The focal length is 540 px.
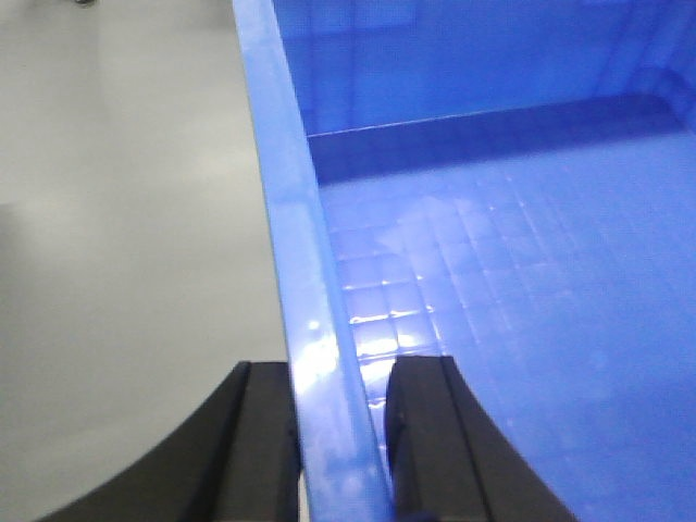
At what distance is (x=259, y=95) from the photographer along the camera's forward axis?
0.17 meters

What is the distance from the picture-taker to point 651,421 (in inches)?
10.90

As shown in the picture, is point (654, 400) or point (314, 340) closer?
point (314, 340)

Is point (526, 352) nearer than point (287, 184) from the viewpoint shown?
No

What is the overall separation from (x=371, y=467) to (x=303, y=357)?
0.02 meters

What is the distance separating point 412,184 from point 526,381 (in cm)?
13.3

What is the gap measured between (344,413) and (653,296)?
0.988 feet

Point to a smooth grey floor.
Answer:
(132, 219)

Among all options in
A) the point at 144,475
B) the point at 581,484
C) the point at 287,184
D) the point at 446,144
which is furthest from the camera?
the point at 446,144

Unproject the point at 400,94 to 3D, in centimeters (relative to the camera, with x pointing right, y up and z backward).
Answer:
(4.6, 10.0, -37.5)

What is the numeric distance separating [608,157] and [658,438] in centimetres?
19.4

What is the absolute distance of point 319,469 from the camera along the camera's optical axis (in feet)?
0.28

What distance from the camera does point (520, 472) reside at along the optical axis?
0.08 meters

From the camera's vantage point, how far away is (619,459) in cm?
26.4

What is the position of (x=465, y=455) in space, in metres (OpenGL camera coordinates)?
(0.020, -0.033, -0.081)

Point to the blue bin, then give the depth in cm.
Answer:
(523,306), 30.2 cm

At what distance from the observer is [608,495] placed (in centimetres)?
25.2

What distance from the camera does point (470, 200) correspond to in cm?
32.9

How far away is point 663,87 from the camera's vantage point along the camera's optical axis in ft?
1.36
